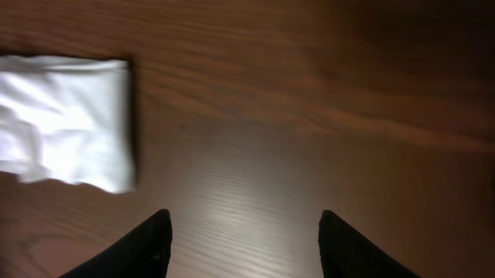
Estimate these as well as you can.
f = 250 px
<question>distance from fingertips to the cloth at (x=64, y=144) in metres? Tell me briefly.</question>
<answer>Approximately 0.298 m.</answer>
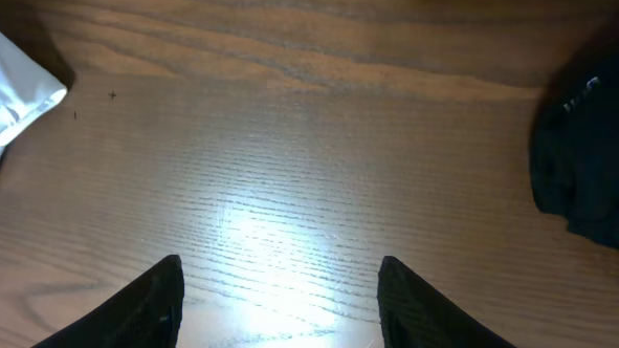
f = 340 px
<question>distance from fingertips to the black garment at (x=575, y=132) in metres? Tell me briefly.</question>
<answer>Approximately 0.177 m.</answer>
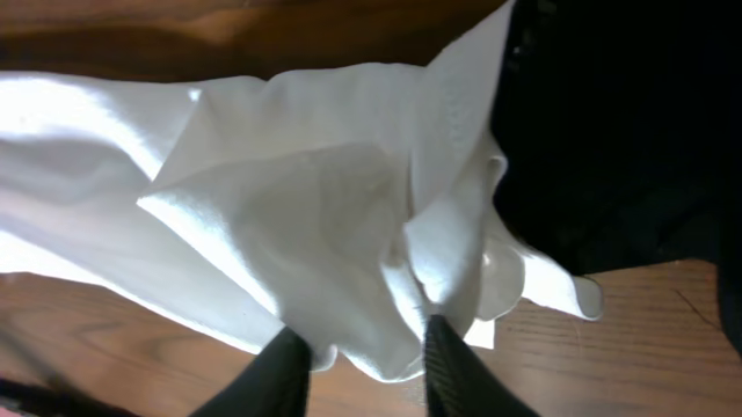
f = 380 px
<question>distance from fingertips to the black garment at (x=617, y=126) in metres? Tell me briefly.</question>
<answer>Approximately 0.095 m.</answer>
